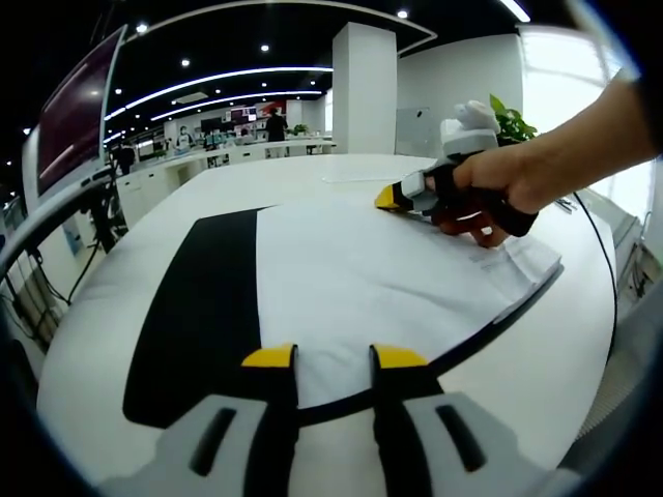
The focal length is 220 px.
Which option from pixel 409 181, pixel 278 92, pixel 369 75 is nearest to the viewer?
pixel 409 181

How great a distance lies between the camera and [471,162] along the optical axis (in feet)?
0.568

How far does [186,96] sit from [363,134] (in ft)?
16.328

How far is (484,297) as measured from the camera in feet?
0.469

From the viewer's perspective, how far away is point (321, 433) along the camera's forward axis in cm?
7.9

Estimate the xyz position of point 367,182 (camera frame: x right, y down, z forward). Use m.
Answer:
(0.077, -0.153, 0.489)

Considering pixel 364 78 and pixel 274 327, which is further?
pixel 364 78

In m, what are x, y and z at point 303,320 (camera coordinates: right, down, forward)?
(-0.021, 0.049, 0.143)

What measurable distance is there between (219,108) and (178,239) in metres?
7.306

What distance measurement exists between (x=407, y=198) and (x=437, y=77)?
3564 millimetres

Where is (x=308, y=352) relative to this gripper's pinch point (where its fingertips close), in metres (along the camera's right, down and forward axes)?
(-0.019, 0.004, 0.004)

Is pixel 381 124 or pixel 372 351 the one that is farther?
pixel 381 124

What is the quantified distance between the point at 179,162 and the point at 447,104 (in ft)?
11.617

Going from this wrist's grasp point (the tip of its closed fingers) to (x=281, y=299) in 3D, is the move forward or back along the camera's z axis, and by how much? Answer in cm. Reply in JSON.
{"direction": "forward", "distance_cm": 4.5}

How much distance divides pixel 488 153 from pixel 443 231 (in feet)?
0.368

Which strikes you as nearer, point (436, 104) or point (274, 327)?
point (274, 327)

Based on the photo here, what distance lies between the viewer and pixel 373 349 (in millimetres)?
113

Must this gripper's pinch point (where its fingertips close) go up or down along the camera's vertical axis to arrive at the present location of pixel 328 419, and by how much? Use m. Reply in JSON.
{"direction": "down", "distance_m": 0.028}

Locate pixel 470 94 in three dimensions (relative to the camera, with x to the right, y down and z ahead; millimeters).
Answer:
(1777, -1998, 1878)

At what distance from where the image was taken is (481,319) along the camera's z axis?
126 millimetres

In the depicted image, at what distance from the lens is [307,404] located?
0.091 metres

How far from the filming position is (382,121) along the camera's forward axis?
2.577m

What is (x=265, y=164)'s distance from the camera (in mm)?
815

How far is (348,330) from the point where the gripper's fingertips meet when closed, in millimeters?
19

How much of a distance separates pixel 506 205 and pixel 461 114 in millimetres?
111

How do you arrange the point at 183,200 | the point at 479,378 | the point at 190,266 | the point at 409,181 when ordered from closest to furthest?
the point at 479,378 < the point at 190,266 < the point at 409,181 < the point at 183,200

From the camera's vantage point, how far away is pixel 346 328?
5.31 inches
